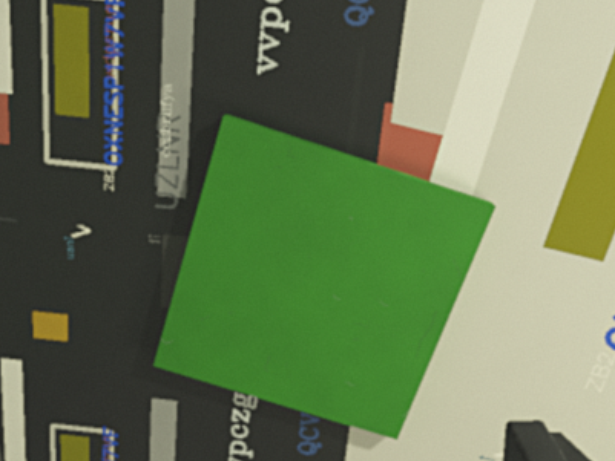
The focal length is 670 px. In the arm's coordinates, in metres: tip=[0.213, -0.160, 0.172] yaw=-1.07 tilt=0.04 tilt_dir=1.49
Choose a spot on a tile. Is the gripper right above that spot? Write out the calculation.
Tile: pixel (318, 277)
Where the gripper would land: (295, 232)
Error right in the image ≈ 0.008 m
Error up in the image ≈ -0.017 m
Image right, in the arm's axes = (cos(yaw), sin(yaw)) = (cos(-1.07), sin(-1.07)) = (0.480, -0.877)
Image up, in the arm's axes = (-sin(yaw), cos(yaw)) = (0.877, 0.480)
Move = error right × image right + error up × image up = 0.008 × (0.480, -0.877) + (-0.017) × (0.877, 0.480) = (-0.011, -0.015) m
New position = tip + move = (0.213, -0.160) + (-0.011, -0.015) = (0.202, -0.175) m
Distance to move = √((-0.011)² + (-0.015)²) = 0.019 m
Lined up (within 0.02 m)? 0.019 < 0.02, so yes
